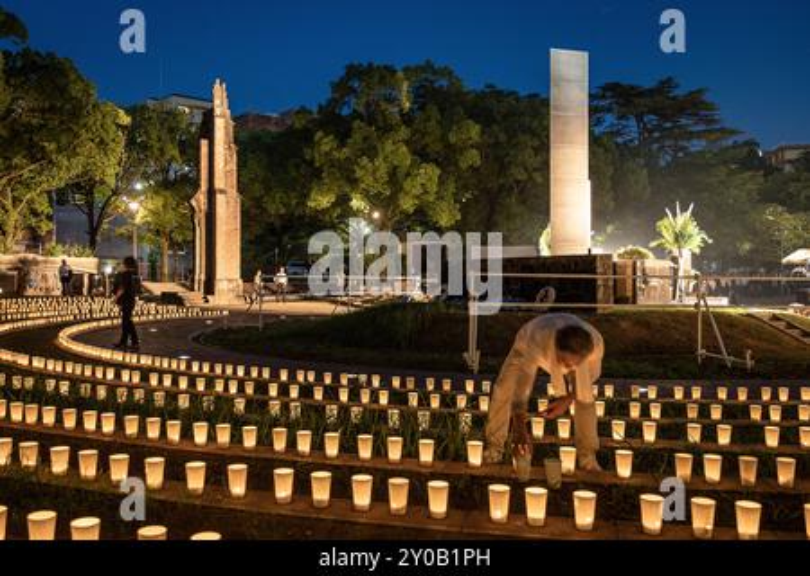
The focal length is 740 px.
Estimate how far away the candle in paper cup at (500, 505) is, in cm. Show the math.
Opposite edges: (499, 483), (499, 522)
Actual span ~ 19.5 cm
Span in pixels = 522 - 483 = 39 px
Depth = focal length * actual span / span in pixels = 740 * 19.5 / 39 = 370.0 cm
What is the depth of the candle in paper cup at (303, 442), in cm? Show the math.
Opposite edges: (304, 429), (304, 455)
Actual span ~ 17.7 cm
Span in pixels = 455 - 429 = 26 px
Depth = focal length * actual span / span in pixels = 740 * 17.7 / 26 = 503.8 cm
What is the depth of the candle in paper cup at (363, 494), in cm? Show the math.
Opposite edges: (362, 473), (362, 510)
Actual span ~ 19.4 cm
Span in pixels = 510 - 473 = 37 px
Depth = focal length * actual span / span in pixels = 740 * 19.4 / 37 = 388.0 cm
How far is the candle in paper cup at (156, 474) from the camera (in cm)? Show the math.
Opposite edges: (154, 456), (154, 489)
Actual span ~ 18.7 cm
Span in pixels = 489 - 456 = 33 px
Depth = focal length * actual span / span in pixels = 740 * 18.7 / 33 = 419.3 cm
